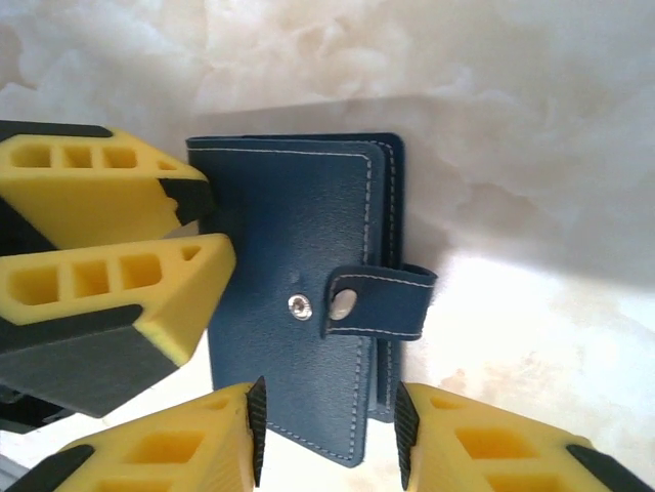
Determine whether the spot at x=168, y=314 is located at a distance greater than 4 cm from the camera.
yes

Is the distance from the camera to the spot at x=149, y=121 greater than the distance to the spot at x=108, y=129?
yes

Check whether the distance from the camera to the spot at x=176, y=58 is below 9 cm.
no

